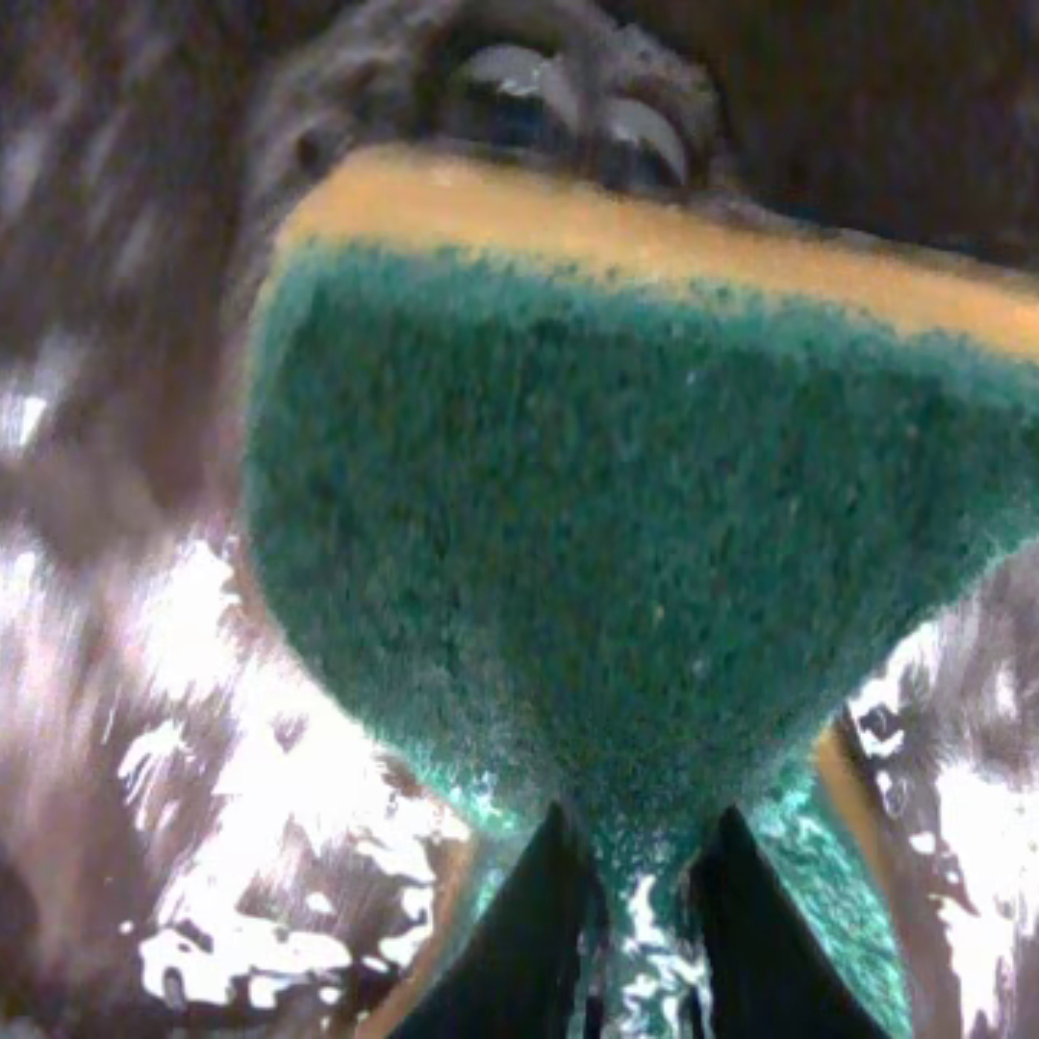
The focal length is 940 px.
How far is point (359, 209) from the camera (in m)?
0.076
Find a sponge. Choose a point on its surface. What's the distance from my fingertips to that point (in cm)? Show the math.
Where the fingertips would meet: at (632, 854), depth ≈ 9.5 cm
Sponge: at (656, 443), depth ≈ 7.9 cm
Ahead = object depth - fingertip depth = 7.9 - 9.5 = -1.6 cm
Right of the fingertips ≈ 0.2 cm
Down from the fingertips ≈ -4.0 cm
Straight-line distance = √(ahead² + right² + down²) = √((-1.6)² + 0.2² + (-4.0)²) = 4.3 cm
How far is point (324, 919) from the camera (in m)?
0.105
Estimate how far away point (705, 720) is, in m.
0.086
